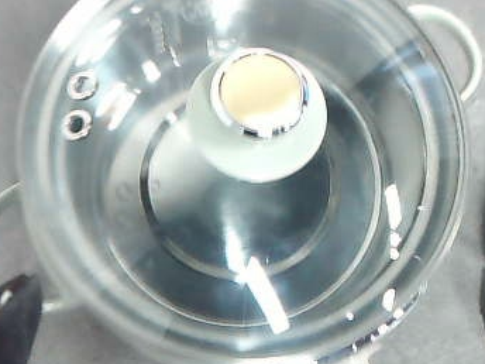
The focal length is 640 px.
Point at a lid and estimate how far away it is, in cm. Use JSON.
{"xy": [243, 133], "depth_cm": 29.4}
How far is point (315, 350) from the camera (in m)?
0.33
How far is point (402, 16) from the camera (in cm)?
38.3
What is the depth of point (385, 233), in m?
0.40
